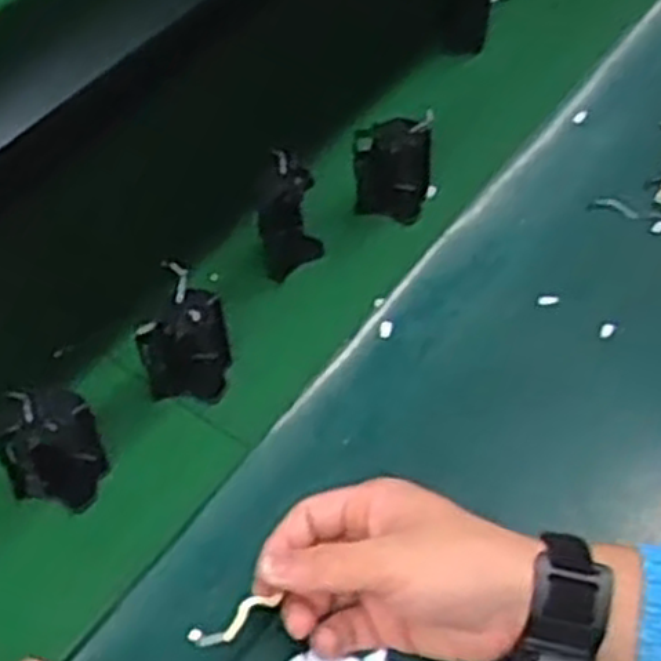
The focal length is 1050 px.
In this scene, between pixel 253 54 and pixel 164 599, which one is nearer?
pixel 164 599

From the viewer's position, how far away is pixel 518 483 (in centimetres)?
61.8

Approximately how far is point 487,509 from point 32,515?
264mm

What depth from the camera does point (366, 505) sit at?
1.739 feet

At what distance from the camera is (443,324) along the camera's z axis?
0.669 meters

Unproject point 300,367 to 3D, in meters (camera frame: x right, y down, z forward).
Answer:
(-0.019, 0.023, 0.666)

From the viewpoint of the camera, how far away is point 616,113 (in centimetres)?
77.7

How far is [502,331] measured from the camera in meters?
0.672

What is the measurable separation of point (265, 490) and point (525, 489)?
0.150 metres

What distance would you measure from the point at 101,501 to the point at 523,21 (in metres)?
0.529

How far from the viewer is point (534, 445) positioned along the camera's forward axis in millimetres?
633

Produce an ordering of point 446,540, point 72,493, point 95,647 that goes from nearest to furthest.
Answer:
point 446,540, point 95,647, point 72,493

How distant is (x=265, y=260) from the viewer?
2.379ft

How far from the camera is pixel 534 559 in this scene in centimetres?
49.6

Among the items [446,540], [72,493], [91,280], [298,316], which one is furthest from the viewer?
[91,280]

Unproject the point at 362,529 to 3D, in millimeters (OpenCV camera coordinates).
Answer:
(16, 99, 535)

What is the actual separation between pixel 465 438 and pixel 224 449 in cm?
14.4

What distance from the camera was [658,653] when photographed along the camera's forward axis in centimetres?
48.4

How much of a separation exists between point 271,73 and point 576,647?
60.1 centimetres

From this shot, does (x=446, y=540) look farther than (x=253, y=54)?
No

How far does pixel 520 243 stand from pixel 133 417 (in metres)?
0.278

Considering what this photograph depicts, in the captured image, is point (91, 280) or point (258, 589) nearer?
point (258, 589)

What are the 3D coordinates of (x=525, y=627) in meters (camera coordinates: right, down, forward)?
(0.090, 0.136, 0.495)
